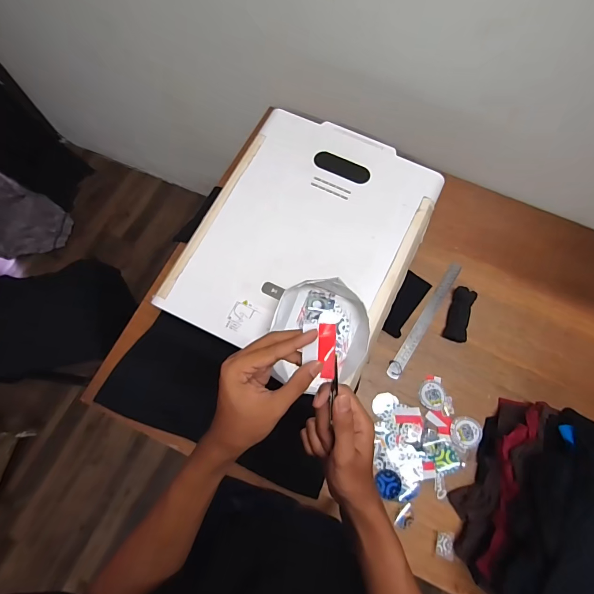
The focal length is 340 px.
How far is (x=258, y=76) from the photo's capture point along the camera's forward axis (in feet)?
6.028

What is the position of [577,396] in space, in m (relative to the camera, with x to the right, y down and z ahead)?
(0.629, 0.224, 0.744)

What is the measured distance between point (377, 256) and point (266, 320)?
0.798 ft

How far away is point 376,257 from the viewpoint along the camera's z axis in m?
0.654

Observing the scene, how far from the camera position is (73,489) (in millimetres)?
1362

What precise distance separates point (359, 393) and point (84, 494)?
128.1cm

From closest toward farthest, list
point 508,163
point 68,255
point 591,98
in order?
point 591,98, point 508,163, point 68,255

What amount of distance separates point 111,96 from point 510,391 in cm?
212.7

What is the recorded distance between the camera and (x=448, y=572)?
2.088 ft

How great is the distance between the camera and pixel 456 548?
0.647 metres

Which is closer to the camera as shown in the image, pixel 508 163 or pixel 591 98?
pixel 591 98

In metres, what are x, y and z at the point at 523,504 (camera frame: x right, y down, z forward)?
(0.390, 0.357, 0.571)

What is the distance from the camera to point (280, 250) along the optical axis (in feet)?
2.212

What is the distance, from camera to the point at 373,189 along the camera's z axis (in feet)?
2.305

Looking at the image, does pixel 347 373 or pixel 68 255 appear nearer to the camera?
pixel 347 373

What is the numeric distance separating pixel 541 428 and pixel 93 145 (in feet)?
7.508

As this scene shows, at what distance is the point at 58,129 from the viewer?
188.8 cm

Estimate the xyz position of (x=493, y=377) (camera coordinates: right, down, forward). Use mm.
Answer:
(441, 180, 752)

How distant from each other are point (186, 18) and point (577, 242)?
1895 mm

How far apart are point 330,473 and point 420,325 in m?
0.518

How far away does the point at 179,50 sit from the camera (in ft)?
5.722

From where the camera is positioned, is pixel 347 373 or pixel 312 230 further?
pixel 312 230

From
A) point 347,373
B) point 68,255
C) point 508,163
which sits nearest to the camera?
point 347,373
